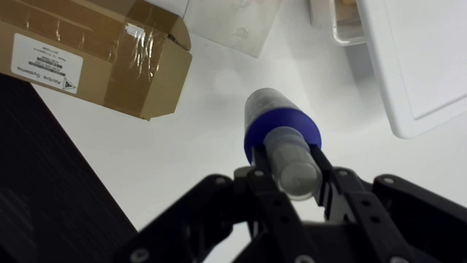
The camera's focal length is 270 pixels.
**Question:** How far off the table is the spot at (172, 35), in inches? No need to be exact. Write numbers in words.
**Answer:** Two inches

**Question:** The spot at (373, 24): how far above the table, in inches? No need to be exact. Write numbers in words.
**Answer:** Five inches

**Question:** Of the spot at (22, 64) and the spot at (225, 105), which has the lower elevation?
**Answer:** The spot at (225, 105)

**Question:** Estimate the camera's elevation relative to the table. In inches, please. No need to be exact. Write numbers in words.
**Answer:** Seventeen inches

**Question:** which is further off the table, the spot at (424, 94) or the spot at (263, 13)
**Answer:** The spot at (424, 94)

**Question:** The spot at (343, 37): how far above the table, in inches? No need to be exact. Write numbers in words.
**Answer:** Four inches

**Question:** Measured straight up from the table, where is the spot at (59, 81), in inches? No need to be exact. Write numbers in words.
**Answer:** Two inches

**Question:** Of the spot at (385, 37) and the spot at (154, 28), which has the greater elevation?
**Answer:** The spot at (385, 37)

